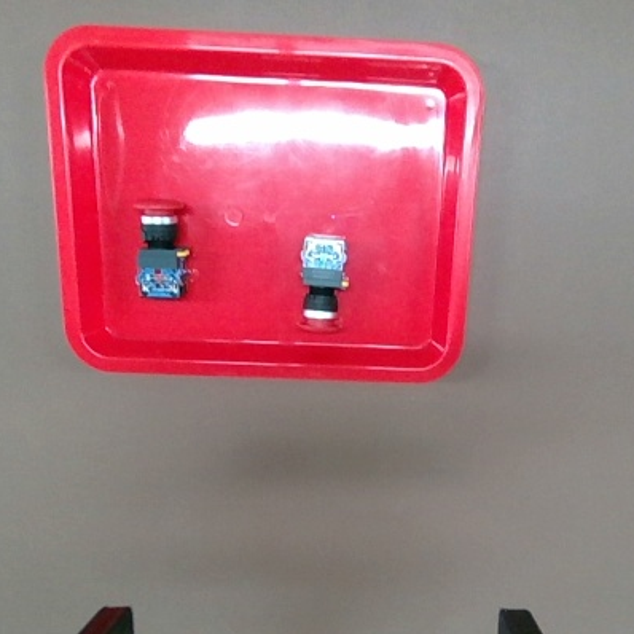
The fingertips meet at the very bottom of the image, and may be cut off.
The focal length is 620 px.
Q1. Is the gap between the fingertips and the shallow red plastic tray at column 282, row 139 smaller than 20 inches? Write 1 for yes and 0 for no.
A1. 1

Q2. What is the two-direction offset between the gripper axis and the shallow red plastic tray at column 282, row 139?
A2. 2.0 inches left, then 9.3 inches up

